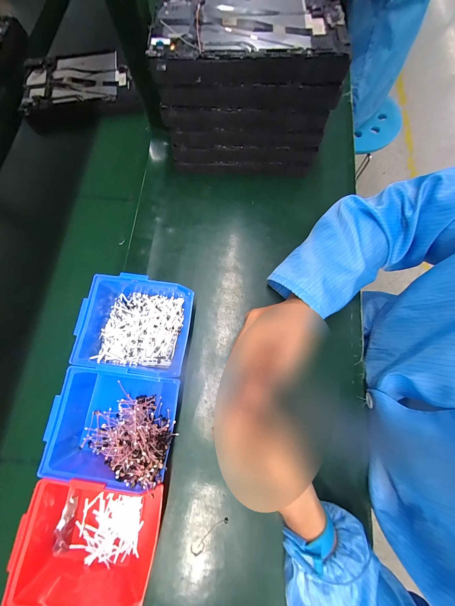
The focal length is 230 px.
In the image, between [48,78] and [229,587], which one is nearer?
[229,587]

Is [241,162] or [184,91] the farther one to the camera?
[241,162]

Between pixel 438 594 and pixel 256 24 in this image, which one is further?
pixel 256 24

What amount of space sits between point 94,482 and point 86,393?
118mm

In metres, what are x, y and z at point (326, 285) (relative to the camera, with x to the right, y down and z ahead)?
(0.132, -0.023, 0.310)

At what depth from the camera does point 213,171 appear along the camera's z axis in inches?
16.78

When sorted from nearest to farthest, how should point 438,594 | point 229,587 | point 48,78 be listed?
point 438,594, point 229,587, point 48,78

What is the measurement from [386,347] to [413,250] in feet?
0.472

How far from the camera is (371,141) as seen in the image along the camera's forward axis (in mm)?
746

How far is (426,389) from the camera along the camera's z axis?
0.840 ft

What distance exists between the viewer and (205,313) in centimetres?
37.5

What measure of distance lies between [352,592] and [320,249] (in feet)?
1.211

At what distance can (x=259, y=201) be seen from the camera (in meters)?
0.420

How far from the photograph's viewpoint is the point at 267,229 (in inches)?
16.13

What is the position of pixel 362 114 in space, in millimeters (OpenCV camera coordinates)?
(406, -567, 699)

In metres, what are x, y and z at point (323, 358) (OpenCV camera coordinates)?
(0.155, 0.090, 0.373)

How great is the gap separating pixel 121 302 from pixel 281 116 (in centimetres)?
36.2

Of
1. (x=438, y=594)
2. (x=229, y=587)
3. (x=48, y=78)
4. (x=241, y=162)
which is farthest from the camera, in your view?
(x=48, y=78)

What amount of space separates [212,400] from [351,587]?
22.3 centimetres

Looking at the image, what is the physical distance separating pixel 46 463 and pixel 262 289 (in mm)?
351

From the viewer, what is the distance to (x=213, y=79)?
0.988 feet

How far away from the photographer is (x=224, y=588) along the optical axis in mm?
284

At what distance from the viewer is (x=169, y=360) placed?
13.22 inches
